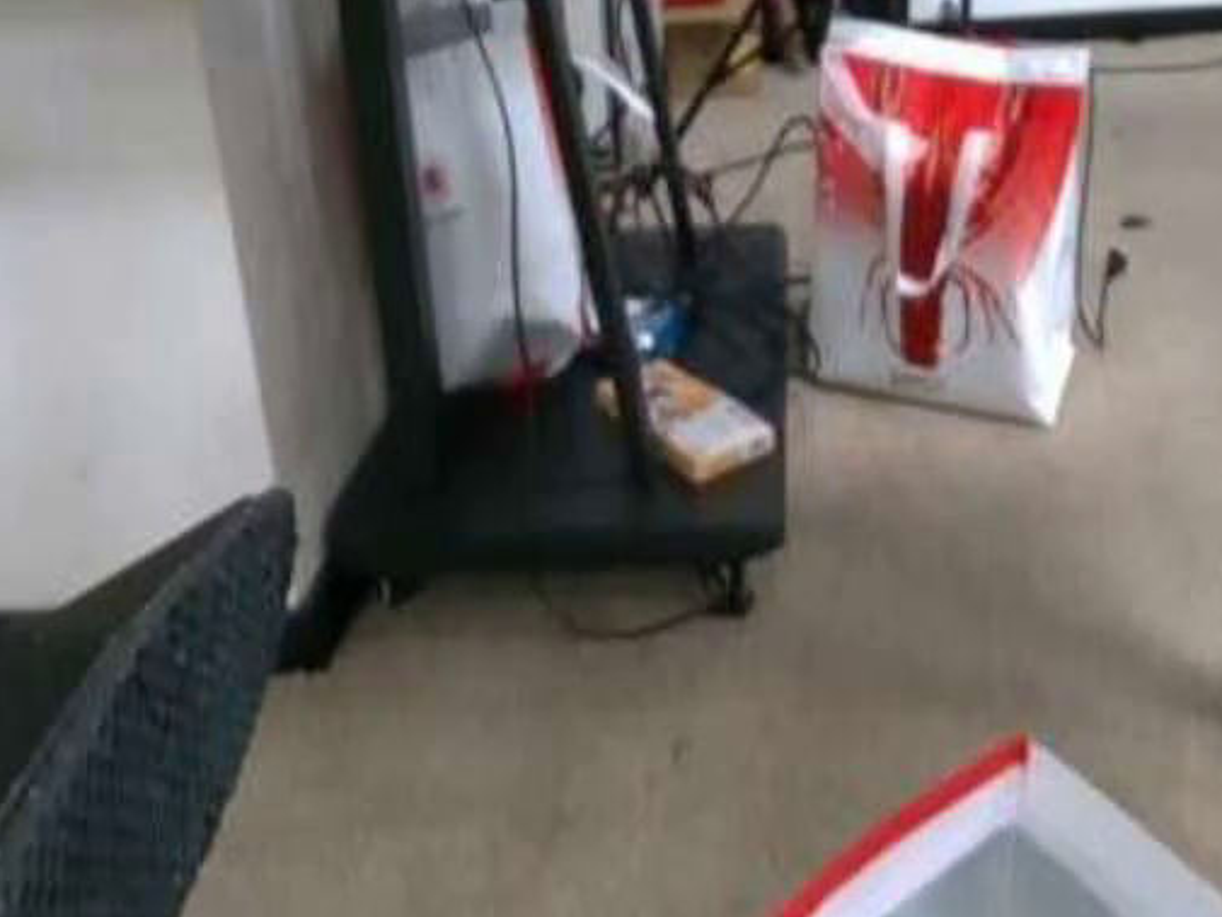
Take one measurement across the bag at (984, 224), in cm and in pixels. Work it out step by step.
True size ≈ 27.6 cm
Endpoints: (815, 214), (1078, 230)
Apparent size = √((1078 − 815)² + (230 − 214)²) = 263 px
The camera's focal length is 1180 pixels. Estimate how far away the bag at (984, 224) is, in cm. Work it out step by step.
Depth = focal length × true size ÷ apparent size = 1180 × 27.6 ÷ 263 = 123.8 cm
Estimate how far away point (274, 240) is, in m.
0.940
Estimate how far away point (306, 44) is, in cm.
99.5
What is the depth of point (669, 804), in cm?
85.4
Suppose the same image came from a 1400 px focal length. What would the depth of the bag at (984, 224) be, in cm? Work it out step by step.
Depth = focal length × true size ÷ apparent size = 1400 × 27.6 ÷ 263 = 146.9 cm
